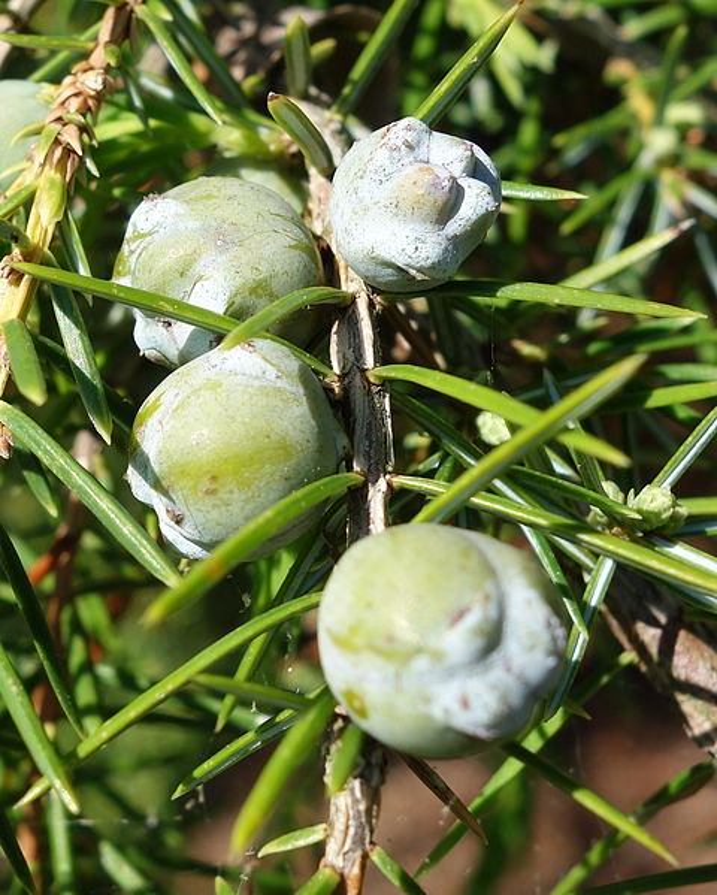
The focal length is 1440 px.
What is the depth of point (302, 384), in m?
0.082
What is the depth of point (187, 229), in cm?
8.9
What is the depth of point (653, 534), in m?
0.093
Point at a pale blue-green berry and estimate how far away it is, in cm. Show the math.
Location: (441, 637)
Edges: (321, 604), (557, 673)
Apparent size = √((557 - 321)² + (673 - 604)²) = 246 px
True size ≈ 1.2 cm
Distance from the camera = focal length × true size / apparent size = 1440 × 1.2 / 246 = 7.0 cm
